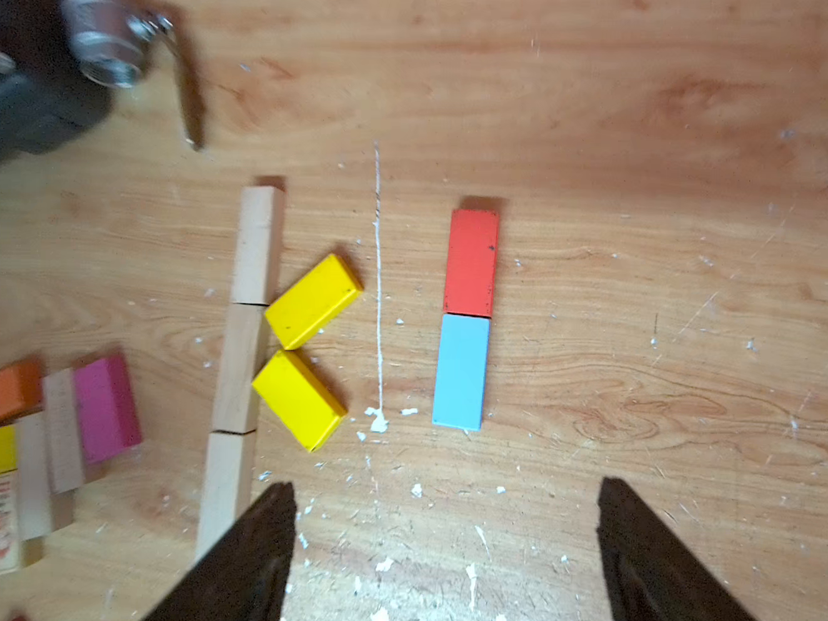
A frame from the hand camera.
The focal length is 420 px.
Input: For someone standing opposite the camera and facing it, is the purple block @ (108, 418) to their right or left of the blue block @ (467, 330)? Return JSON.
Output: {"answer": "right"}
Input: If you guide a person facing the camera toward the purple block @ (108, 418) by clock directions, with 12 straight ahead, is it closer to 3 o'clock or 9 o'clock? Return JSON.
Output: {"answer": "3 o'clock"}
